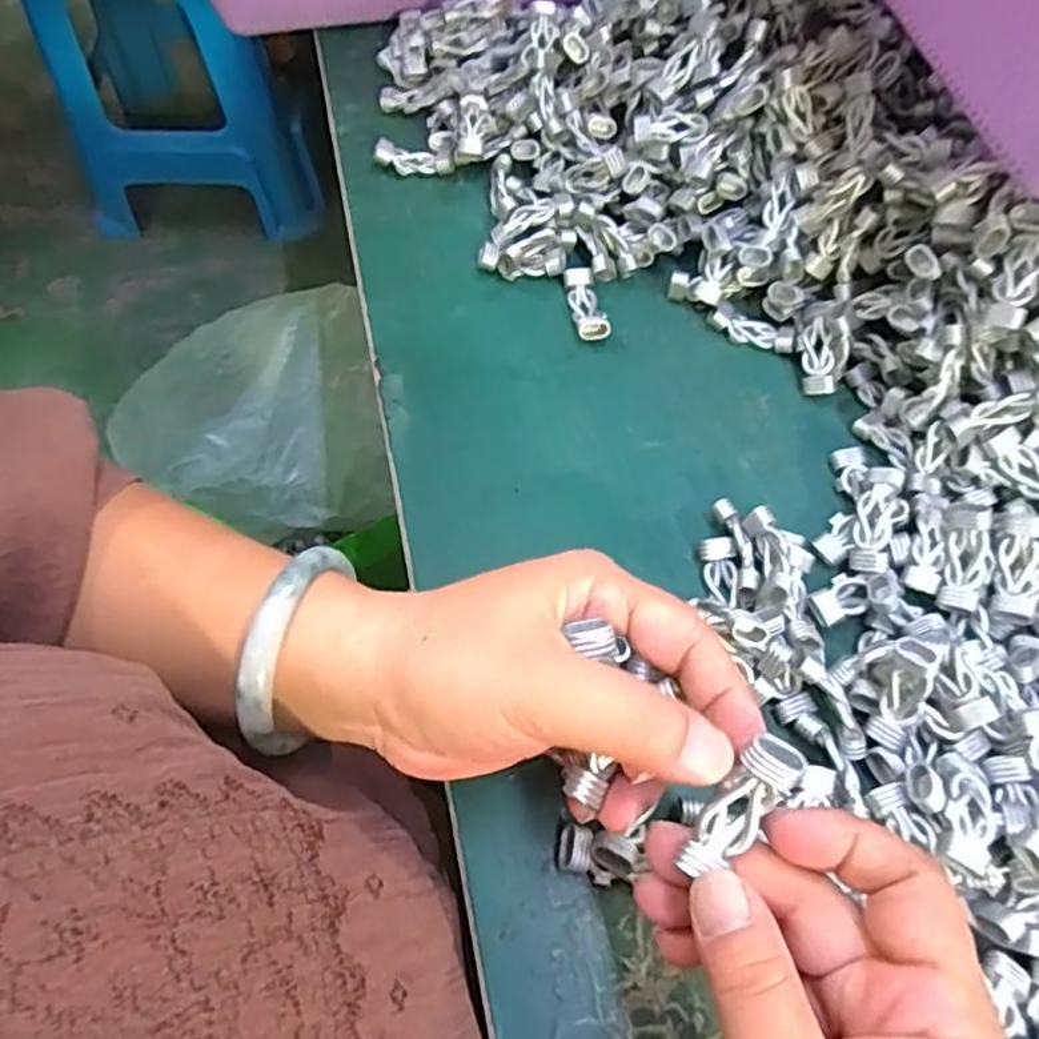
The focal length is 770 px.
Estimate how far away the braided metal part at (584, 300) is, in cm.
39.1
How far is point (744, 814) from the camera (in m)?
0.199
